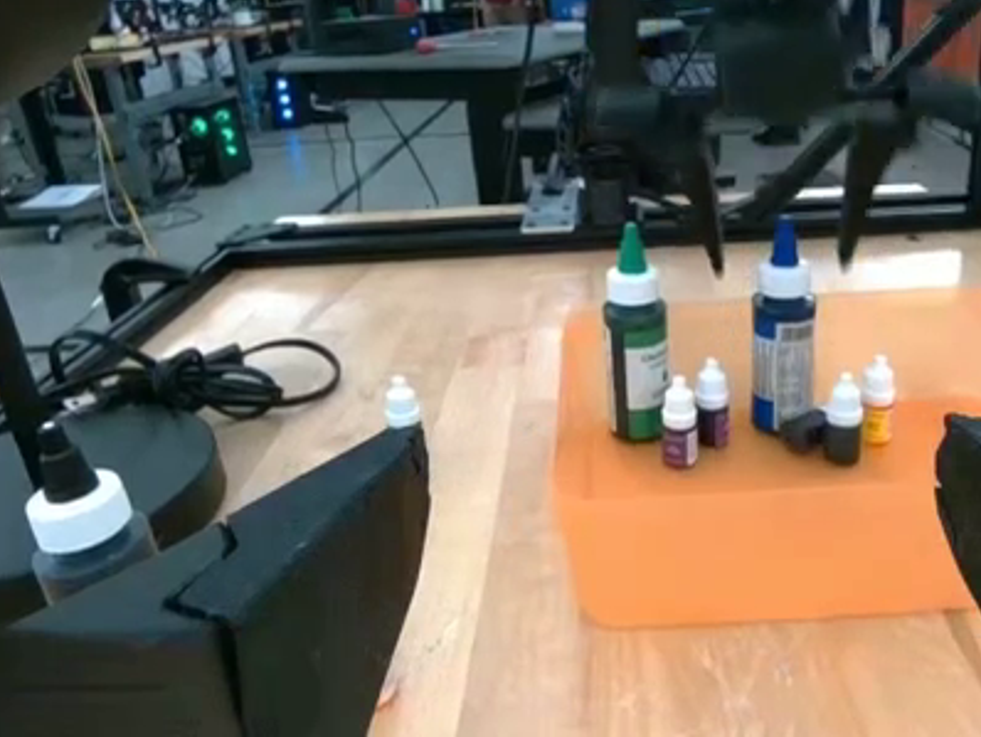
Before grasping, in my camera's picture, do I need to go up or down to point straight at the small dark food coloring bottle at (89, 528)?
down

